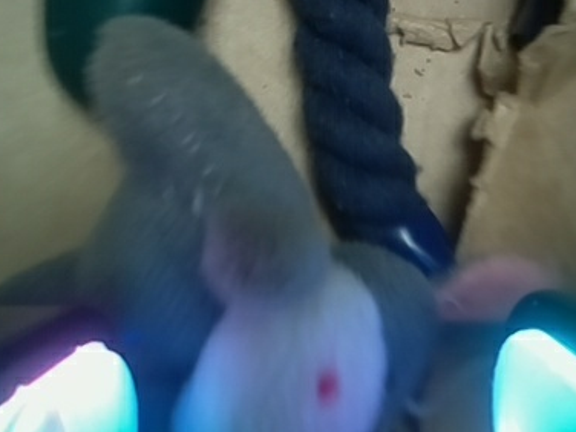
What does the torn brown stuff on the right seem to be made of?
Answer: It seems to be made of cardboard.
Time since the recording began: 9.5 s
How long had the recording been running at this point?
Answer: The recording had been running for 9.5 seconds.
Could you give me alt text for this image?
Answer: Blurry close-up of a gray and white soft toy beside a twisted dark blue rope, with bright lights at the lower corners.
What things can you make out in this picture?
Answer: Gray plush-looking toy, dark blue rope, torn cardboard, glowing gripper tips
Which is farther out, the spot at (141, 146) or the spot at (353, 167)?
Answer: The spot at (353, 167)
